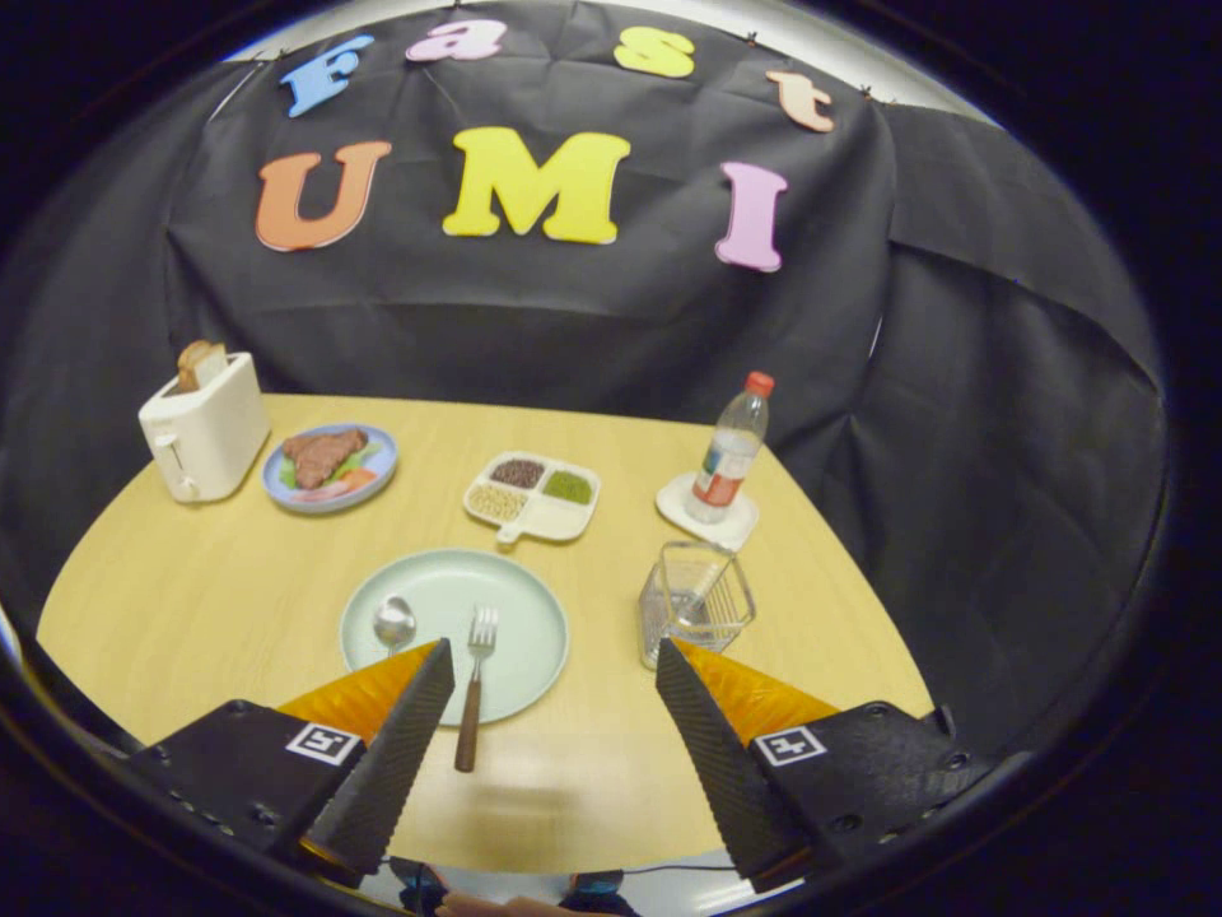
Input: From this photo, how wide is the divided snack tray at pixel 533,497 (centimetres)? Answer in a sentence.
Output: The width of the divided snack tray at pixel 533,497 is 16.3 centimeters.
Input: Range to the coaster at pixel 708,515 (centimetres)? Answer in a sentence.
Output: The camera sees the coaster at pixel 708,515 at a depth of 52.0 centimeters.
Input: Not the pixel distance, the real one: how far is the bottle at pixel 732,448 from the pale green plate at pixel 527,611 (centimetres)? Answer in a sentence.
Output: In the real scene, the bottle at pixel 732,448 and the pale green plate at pixel 527,611 are separated by 31.0 centimeters, point to point.
Input: Please report the distance between the lens and the fork at pixel 472,684. [centimetres] Answer in a sentence.
Output: The fork at pixel 472,684 lies at roughly 28.3 centimeters from the camera.
Input: Camera distance of the spoon at pixel 395,623 (centimetres)? Answer in a sentence.
Output: The spoon at pixel 395,623 appears at a camera distance of 32.1 centimeters.
